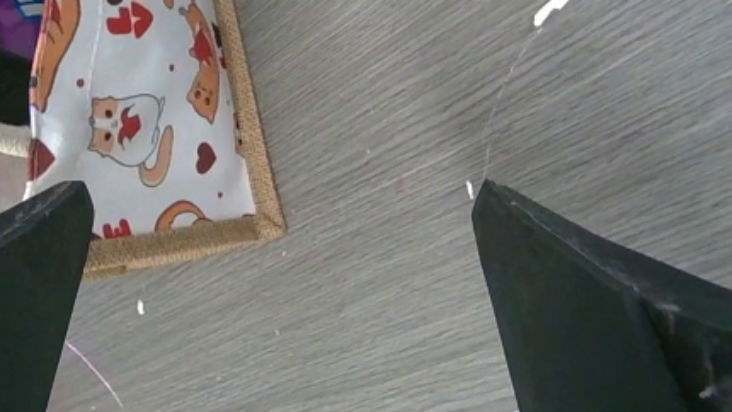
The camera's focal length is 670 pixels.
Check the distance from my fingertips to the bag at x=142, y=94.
Approximately 158 mm.
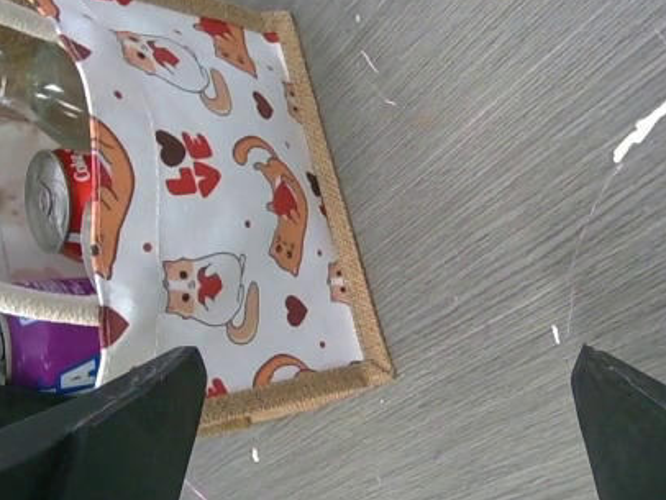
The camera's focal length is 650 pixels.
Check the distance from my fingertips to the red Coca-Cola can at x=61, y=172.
Approximately 249 mm.
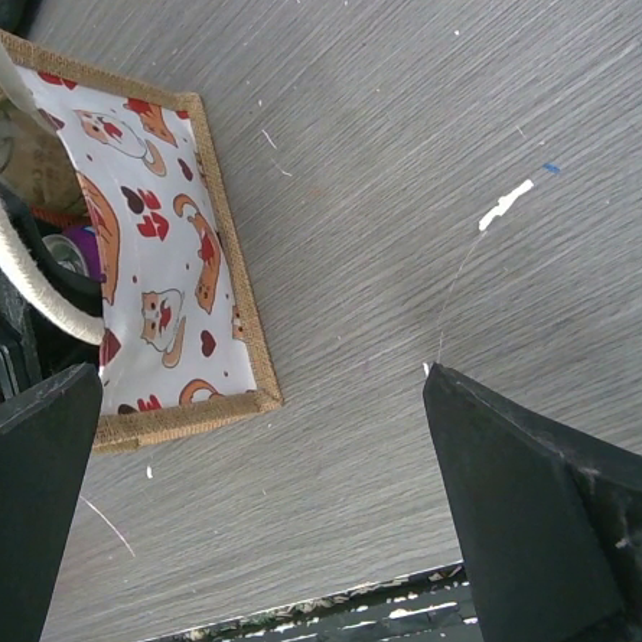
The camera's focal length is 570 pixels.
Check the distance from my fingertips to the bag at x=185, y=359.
Approximately 165 mm.
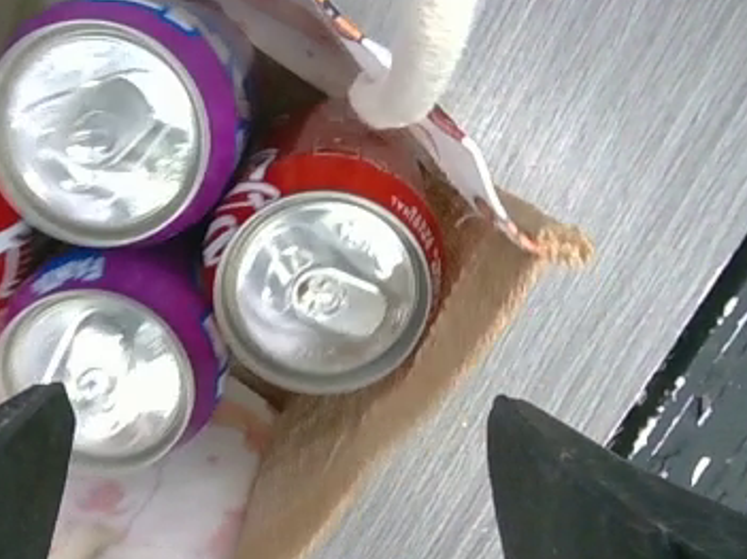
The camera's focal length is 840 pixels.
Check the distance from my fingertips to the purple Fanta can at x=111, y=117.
Approximately 92 mm.
